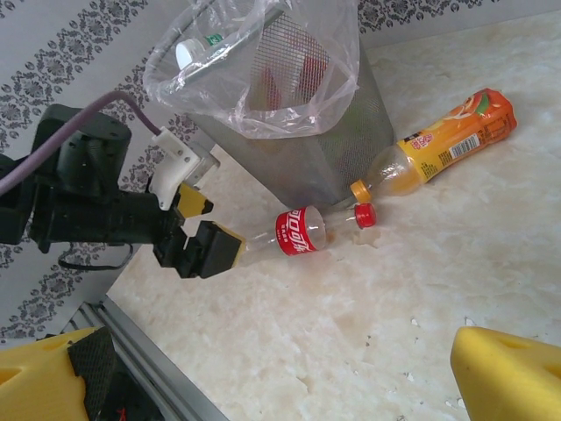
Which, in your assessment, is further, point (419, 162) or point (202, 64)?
point (419, 162)

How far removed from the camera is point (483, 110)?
0.392 metres

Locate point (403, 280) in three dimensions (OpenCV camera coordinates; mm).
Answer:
(140, 75, 393)

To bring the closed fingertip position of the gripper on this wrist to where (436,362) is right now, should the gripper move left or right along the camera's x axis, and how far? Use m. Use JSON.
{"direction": "right", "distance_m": 0.149}

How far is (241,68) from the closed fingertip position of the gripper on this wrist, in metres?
0.284

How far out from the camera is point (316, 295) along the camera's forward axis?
446 millimetres

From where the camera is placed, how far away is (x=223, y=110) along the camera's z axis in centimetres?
35.0

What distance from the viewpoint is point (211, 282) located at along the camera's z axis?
1.878 feet

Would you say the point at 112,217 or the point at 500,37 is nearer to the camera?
the point at 112,217

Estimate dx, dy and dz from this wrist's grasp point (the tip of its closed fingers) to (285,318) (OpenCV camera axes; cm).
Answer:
(0.5, 10.1, 35.7)

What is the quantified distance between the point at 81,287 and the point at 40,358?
0.809 metres

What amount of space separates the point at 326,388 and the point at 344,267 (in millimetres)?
145

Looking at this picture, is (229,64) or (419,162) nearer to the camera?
(229,64)

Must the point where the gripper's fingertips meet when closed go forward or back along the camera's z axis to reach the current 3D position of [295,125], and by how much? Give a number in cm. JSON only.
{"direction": "forward", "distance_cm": 25.7}

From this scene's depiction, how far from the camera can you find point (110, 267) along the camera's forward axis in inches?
31.11

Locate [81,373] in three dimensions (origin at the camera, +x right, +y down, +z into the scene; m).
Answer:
(-0.047, 0.037, 0.080)

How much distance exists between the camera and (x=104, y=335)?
9.0 centimetres

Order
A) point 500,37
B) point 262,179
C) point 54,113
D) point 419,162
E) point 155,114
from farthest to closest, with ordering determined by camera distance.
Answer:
1. point 155,114
2. point 500,37
3. point 262,179
4. point 419,162
5. point 54,113

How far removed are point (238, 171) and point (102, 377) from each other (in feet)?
2.153

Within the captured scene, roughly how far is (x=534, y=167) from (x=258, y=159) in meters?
0.319

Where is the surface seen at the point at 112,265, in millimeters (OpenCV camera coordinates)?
(-395, 120, 807)

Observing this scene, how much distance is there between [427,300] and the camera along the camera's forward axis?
1.198 ft

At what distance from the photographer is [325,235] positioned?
474mm

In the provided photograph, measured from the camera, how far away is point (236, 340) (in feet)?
1.556

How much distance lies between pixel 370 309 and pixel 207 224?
0.681 ft

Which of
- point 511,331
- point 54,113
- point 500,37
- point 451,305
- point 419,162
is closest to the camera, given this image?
point 54,113

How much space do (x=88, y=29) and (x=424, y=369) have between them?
83.1cm
